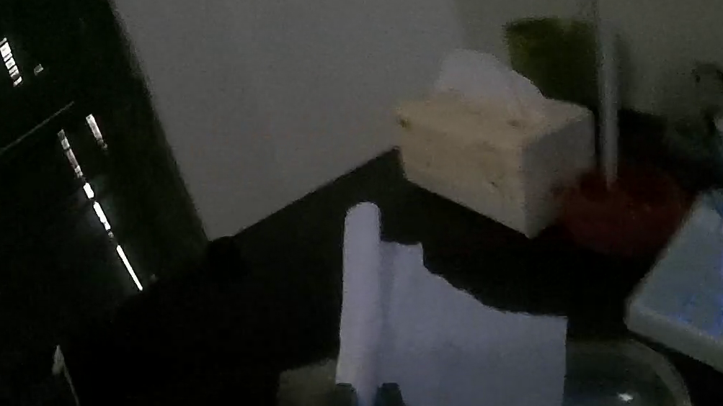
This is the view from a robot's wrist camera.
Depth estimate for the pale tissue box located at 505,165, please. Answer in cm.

35.6 centimetres

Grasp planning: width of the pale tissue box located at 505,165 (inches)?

3.2 inches

